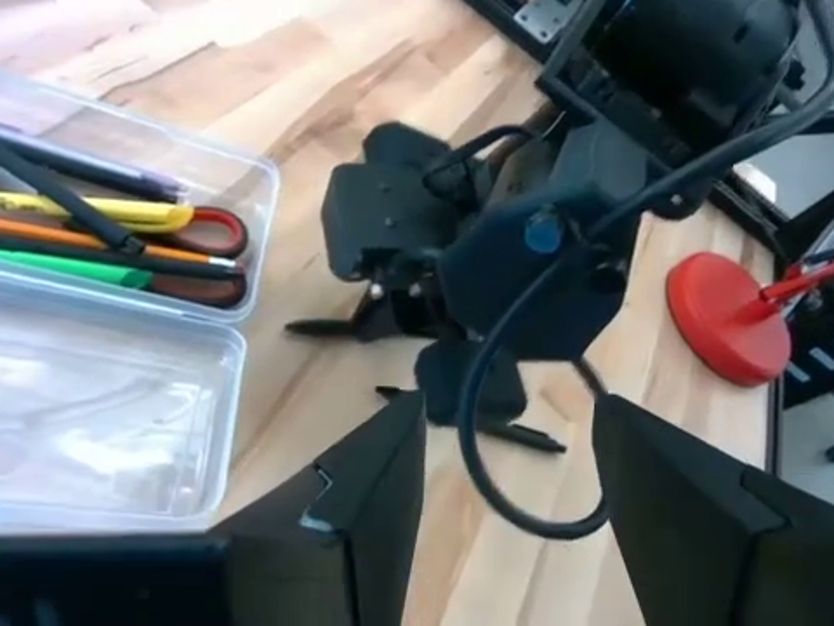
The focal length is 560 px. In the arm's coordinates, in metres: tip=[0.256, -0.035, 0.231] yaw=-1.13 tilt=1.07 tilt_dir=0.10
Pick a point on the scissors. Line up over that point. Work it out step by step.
Scissors: at (209, 246)
Where the gripper would land: (226, 607)
Offset right in the picture ≈ -0.064 m
Offset up in the picture ≈ 0.209 m
Picture right, in the arm's axes = (cos(yaw), sin(yaw)) = (cos(-1.13), sin(-1.13)) = (0.427, -0.904)
Picture up, in the arm's axes = (-sin(yaw), cos(yaw)) = (0.904, 0.427)
Move = offset right × picture right + offset up × picture up = -0.064 × (0.427, -0.904) + 0.209 × (0.904, 0.427) = (0.162, 0.147) m
Goal = tip + move = (0.256, -0.035) + (0.162, 0.147) = (0.418, 0.112) m
Length of the move = √(0.162² + 0.147²) = 0.219 m
Lined up before moving (within 0.02 m)? 0.219 ≥ 0.02, so no
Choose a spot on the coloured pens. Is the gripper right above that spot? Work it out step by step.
Coloured pens: at (47, 235)
Where the gripper would land: (226, 607)
Offset right in the picture ≈ -0.145 m
Offset up in the picture ≈ 0.176 m
Picture right, in the arm's axes = (cos(yaw), sin(yaw)) = (cos(-1.13), sin(-1.13)) = (0.427, -0.904)
Picture up, in the arm's axes = (-sin(yaw), cos(yaw)) = (0.904, 0.427)
Move = offset right × picture right + offset up × picture up = -0.145 × (0.427, -0.904) + 0.176 × (0.904, 0.427) = (0.097, 0.206) m
Goal = tip + move = (0.256, -0.035) + (0.097, 0.206) = (0.353, 0.171) m
Length of the move = √(0.097² + 0.206²) = 0.228 m
Lined up (within 0.02 m)? 0.228 ≥ 0.02, so no
